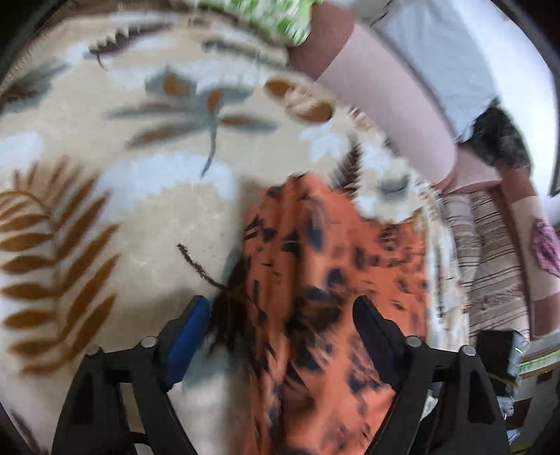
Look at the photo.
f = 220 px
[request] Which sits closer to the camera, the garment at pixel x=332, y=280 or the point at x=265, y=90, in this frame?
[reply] garment at pixel x=332, y=280
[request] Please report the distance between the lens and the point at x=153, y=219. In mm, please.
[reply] 122
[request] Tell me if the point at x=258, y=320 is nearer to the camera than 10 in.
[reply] Yes
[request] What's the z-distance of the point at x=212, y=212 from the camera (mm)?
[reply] 151
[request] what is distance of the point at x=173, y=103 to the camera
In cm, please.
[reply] 15.8
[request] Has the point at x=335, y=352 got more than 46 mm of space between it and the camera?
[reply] Yes
